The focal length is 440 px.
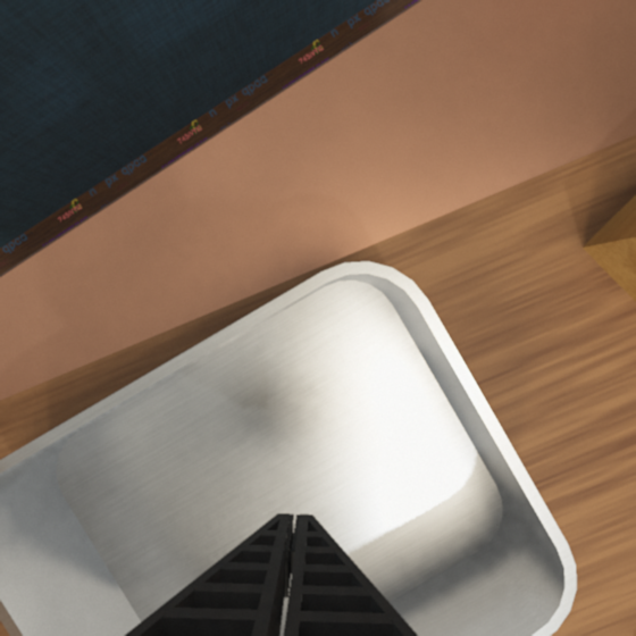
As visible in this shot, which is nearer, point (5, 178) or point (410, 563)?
point (410, 563)

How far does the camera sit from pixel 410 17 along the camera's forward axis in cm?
23.8

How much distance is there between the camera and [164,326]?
0.802 feet

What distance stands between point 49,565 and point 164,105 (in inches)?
29.60

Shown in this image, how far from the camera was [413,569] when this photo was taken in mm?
247

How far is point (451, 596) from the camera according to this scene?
22.6 centimetres

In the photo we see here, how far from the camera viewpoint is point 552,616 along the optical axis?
0.184 meters

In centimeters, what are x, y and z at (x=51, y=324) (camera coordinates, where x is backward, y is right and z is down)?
(-24.4, -14.9, 0.3)

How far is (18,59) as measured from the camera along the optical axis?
20.42 inches

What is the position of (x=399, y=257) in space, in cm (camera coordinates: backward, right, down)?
(-24.2, 4.5, -3.4)

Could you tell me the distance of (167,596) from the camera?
0.247 m

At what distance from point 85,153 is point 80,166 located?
35mm

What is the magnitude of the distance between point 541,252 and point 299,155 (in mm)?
144

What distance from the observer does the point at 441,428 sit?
243mm

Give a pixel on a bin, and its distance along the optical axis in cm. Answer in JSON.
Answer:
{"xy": [292, 440], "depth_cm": 24.3}

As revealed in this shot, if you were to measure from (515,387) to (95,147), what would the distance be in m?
0.790

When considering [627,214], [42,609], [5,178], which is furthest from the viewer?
[5,178]

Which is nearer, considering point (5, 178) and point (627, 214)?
point (627, 214)
